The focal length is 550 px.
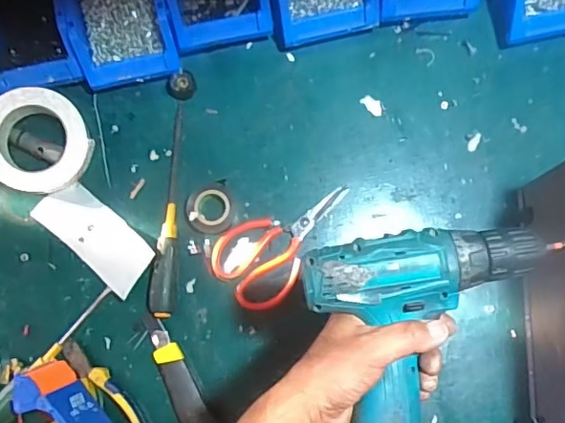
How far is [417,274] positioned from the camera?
1.338 ft

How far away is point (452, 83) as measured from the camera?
678 mm

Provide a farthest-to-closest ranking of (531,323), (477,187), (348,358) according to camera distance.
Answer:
(477,187)
(531,323)
(348,358)

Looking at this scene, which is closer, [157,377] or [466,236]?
[466,236]

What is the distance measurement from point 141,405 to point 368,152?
1.320 feet

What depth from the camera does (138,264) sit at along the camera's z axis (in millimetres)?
646

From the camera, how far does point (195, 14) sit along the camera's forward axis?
2.242 ft

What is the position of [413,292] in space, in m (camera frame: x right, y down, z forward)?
(0.098, 0.061, 0.413)

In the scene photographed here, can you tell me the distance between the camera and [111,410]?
602mm

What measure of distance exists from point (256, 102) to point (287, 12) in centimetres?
10.8

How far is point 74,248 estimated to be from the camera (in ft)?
2.16

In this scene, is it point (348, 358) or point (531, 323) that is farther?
point (531, 323)

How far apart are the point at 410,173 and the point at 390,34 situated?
17.1 centimetres

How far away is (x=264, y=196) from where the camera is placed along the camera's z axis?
0.66 meters

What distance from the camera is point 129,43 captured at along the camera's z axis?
66.4 centimetres

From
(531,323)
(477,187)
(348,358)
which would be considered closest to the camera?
(348,358)

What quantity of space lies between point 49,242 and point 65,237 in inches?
0.85

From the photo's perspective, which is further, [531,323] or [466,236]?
[531,323]

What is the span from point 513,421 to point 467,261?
0.30 m

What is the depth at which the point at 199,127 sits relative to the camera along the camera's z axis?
68.1cm

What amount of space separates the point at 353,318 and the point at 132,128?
1.332ft

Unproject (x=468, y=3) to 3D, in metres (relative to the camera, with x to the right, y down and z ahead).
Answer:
(0.215, -0.240, 0.658)

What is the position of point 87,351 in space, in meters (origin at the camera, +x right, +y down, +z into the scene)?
(-0.230, 0.165, 0.632)
